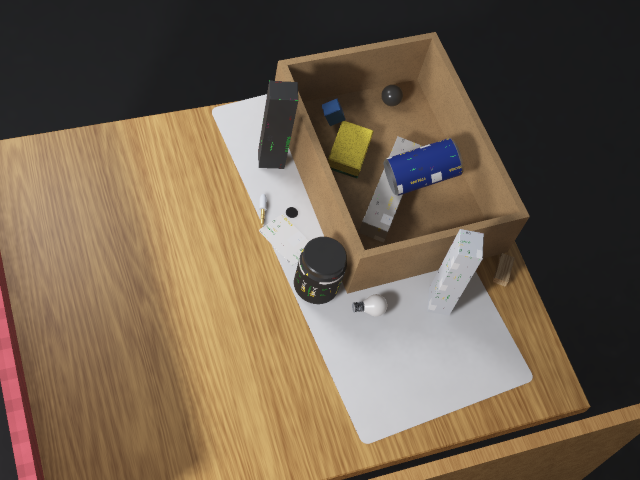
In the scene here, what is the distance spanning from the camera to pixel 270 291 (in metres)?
1.644

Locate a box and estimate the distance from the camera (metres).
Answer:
[277, 124], 1.650 metres

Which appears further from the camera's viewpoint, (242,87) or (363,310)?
(242,87)

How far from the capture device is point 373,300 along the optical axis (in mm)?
1623

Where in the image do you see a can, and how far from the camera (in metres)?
(423, 166), 1.670 metres

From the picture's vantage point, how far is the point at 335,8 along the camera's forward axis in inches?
120.83

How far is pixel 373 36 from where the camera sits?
303.5 cm

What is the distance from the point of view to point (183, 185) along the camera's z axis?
1721mm

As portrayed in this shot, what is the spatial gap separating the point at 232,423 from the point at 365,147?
0.547 m

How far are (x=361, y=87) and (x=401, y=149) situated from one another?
168mm

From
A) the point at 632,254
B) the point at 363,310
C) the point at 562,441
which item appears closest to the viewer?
the point at 562,441

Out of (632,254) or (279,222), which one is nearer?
(279,222)

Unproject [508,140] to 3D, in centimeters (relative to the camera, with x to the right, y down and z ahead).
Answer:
(54.3, -28.7, 291.2)

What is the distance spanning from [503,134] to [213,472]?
1719mm

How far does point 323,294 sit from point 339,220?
0.396 ft

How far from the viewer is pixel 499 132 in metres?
2.922

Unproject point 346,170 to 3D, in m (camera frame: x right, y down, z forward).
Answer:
(0.046, -0.121, 1.762)

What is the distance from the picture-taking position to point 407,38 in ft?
5.899

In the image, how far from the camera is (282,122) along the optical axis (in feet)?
5.401
